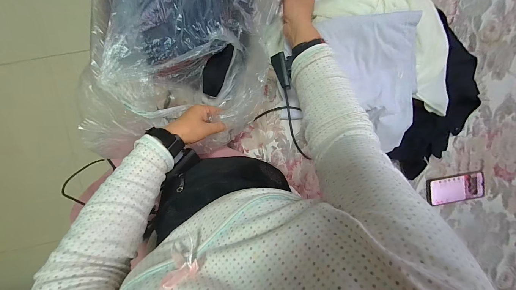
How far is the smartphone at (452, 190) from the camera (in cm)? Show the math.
Edges: (426, 194), (484, 183)
Physical size across the view ≈ 16.4 cm
Size in the image = √((484 - 426)² + (194 - 183)²) = 59 px
Focal length ≈ 220 px
Distance from the camera = focal length × physical size / size in the image = 220 × 16.4 / 59 = 61.2 cm
